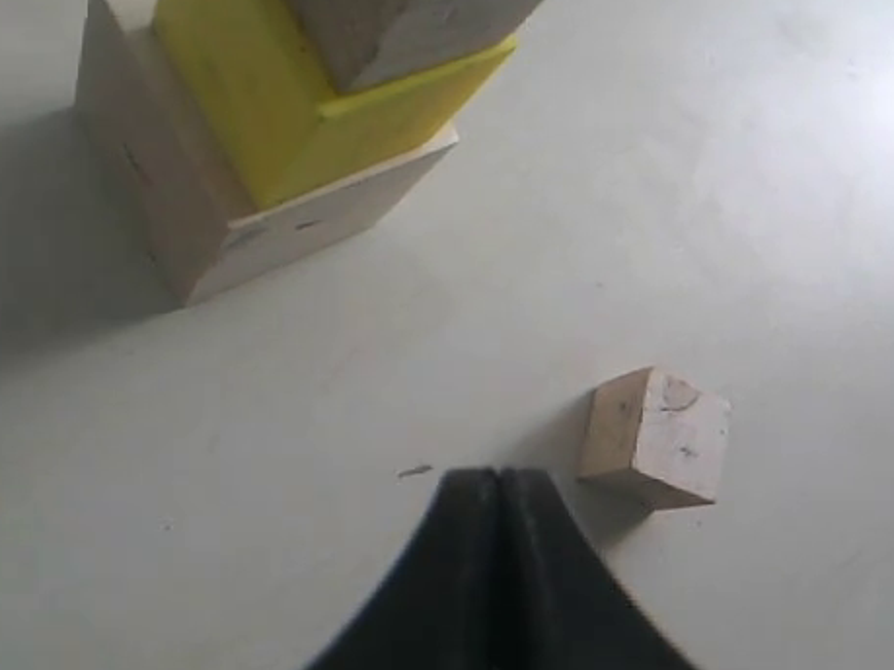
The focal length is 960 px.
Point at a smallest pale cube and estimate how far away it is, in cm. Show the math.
Pixel: (653, 446)
Opposite edges: (589, 424), (722, 453)
Apparent span = √((722 − 589)² + (453 − 424)²) = 136 px
Real span ≈ 5.1 cm
Distance from the camera = focal length × real span / apparent span = 960 × 5.1 / 136 = 36.0 cm
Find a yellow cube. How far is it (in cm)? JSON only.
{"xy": [295, 135], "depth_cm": 22.7}
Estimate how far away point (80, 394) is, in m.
0.304
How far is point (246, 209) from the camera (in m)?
0.262
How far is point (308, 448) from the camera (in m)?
0.331
